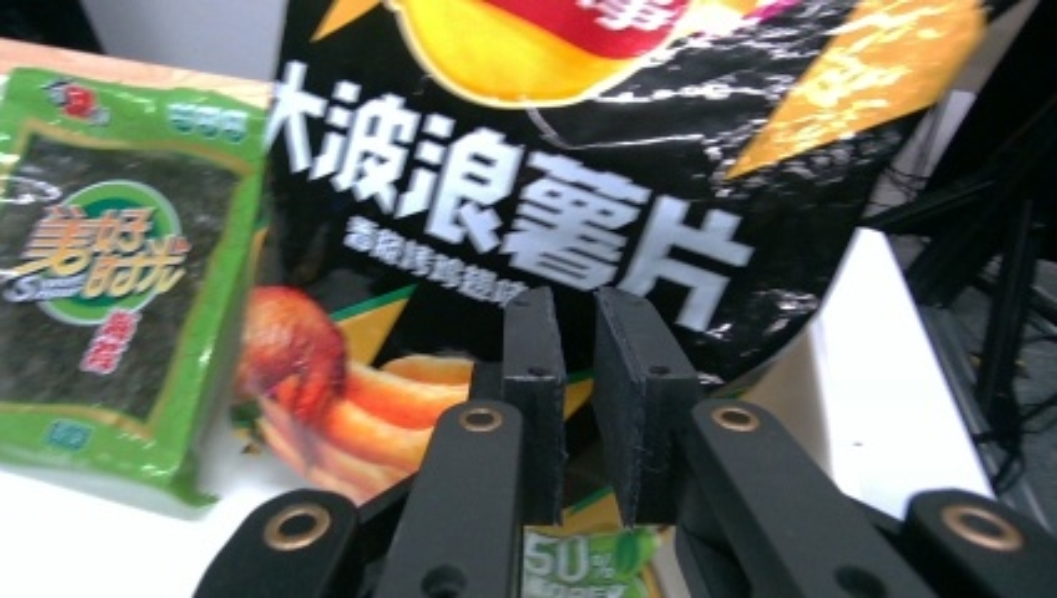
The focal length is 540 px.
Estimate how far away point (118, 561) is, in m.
0.162
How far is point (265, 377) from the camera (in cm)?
11.8
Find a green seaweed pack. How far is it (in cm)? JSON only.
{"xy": [130, 168], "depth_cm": 18.2}
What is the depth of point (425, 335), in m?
0.103
